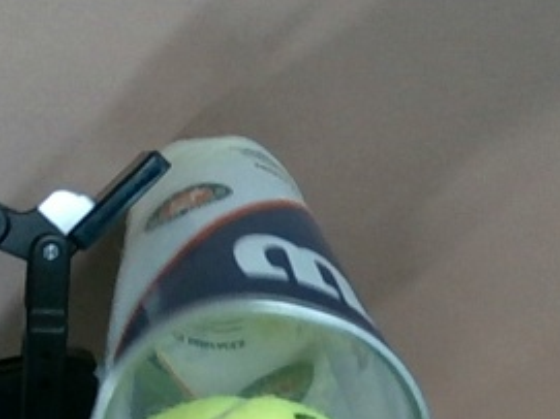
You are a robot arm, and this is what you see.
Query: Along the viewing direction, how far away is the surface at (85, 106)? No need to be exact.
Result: approximately 34 centimeters
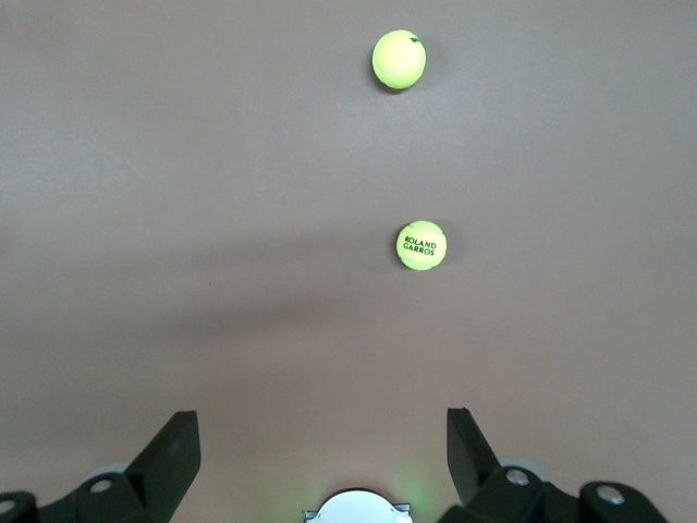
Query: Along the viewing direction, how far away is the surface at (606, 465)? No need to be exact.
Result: approximately 70 centimeters
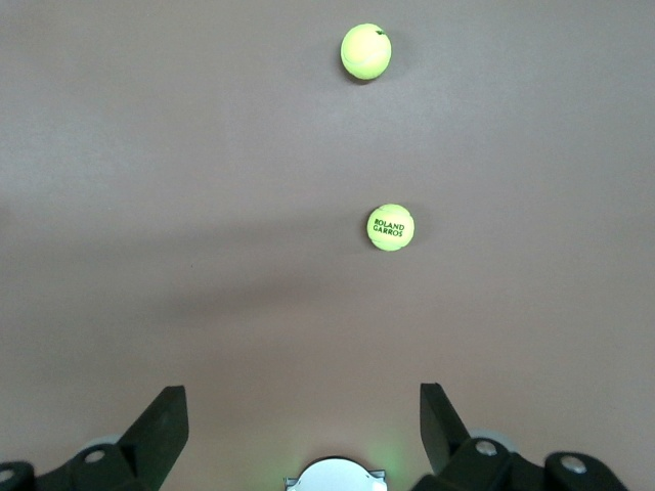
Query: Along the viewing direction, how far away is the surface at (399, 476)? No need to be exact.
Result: approximately 73 centimeters
